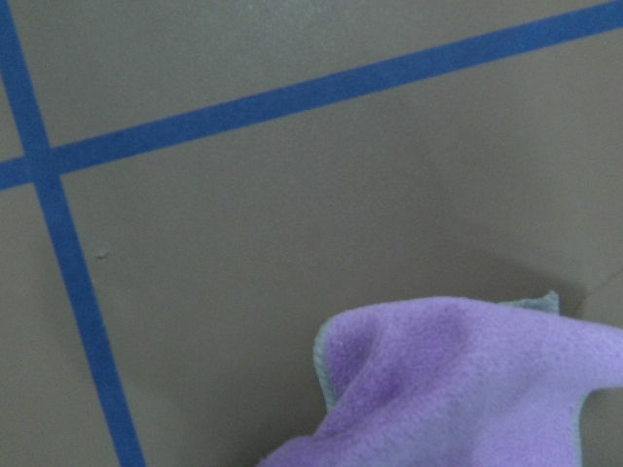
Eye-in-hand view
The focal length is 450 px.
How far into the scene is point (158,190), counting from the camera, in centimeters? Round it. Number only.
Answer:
17
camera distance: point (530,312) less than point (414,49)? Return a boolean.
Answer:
true
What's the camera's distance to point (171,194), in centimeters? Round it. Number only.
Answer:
17
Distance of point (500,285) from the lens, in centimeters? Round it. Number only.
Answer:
17
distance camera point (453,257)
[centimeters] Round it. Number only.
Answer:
17
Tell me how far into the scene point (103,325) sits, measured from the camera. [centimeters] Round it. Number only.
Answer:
17
